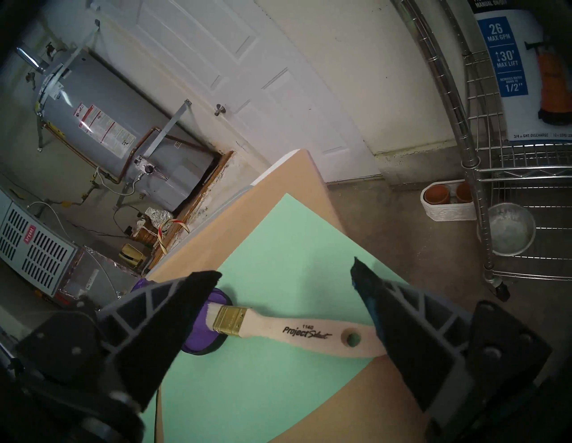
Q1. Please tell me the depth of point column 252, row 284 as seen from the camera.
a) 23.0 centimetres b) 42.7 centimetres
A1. a

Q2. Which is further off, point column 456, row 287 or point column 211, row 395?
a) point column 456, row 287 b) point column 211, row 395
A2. a

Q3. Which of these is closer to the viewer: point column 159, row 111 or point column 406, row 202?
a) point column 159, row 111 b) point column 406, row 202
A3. b

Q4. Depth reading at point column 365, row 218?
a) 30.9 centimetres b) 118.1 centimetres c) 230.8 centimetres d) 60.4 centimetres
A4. b

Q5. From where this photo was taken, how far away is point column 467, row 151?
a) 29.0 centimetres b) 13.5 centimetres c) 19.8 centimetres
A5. a

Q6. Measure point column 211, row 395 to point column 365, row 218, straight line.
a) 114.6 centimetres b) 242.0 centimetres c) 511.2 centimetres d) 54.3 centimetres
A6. a

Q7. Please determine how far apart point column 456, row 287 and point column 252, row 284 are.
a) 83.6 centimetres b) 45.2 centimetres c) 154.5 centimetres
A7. a

